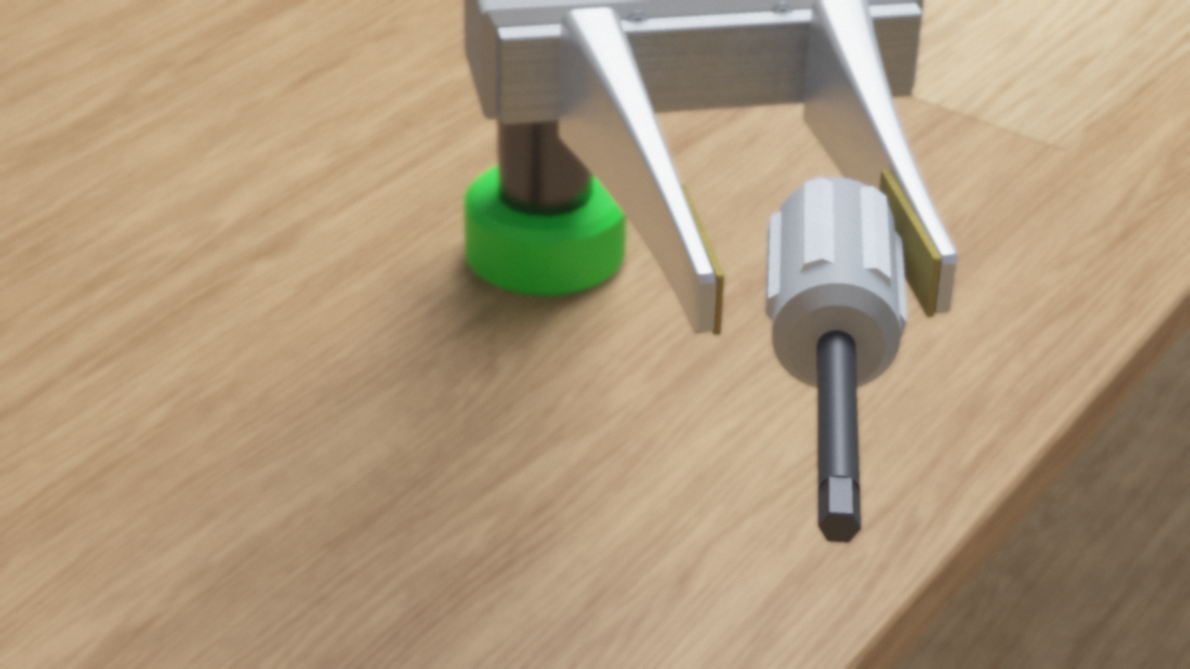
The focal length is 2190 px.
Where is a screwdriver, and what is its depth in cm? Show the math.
Position in the image: (836, 321)
Edge pixels: (780, 364), (897, 356)
Size in the image = √((897 − 780)² + (364 − 356)²) = 117 px
Real size ≈ 2.2 cm
Depth = focal length × real size / size in the image = 2190 × 2.2 / 117 = 41.2 cm
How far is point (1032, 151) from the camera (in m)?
1.113
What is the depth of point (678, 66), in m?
0.502
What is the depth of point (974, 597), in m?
2.151
